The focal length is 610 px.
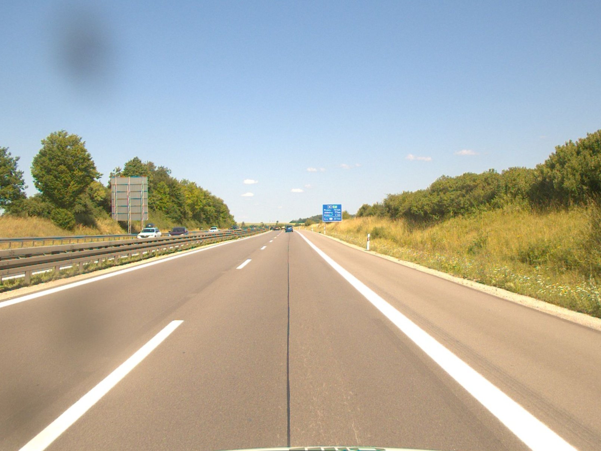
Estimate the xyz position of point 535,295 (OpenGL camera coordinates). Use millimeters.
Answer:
(5606, -1601, -14411)

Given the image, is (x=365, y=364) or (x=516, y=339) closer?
(x=365, y=364)

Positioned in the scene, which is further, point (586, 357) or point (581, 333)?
point (581, 333)

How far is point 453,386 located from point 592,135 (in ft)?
77.9

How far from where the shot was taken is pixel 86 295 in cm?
1314

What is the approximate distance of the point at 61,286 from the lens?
14.8m

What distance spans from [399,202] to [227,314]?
50.6m

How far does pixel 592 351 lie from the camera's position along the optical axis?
24.9 ft

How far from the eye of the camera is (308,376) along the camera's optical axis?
6.17 metres

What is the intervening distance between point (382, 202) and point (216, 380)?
64622 mm

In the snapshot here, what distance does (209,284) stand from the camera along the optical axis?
1573cm

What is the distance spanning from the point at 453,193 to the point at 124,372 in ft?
114

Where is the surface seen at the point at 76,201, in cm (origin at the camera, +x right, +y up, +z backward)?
(-2412, 250, -6532)

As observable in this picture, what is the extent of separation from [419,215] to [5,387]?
39578 millimetres

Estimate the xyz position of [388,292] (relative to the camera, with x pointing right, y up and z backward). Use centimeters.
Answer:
(202, -148, -1394)

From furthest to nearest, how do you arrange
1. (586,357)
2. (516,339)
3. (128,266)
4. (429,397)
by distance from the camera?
(128,266)
(516,339)
(586,357)
(429,397)

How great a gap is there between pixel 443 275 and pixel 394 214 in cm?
4638

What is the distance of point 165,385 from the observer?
5876 millimetres

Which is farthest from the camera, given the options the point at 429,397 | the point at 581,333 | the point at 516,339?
the point at 581,333

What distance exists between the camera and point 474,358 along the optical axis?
7.13 meters

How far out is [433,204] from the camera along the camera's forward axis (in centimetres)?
3991

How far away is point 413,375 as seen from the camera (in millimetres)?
6330
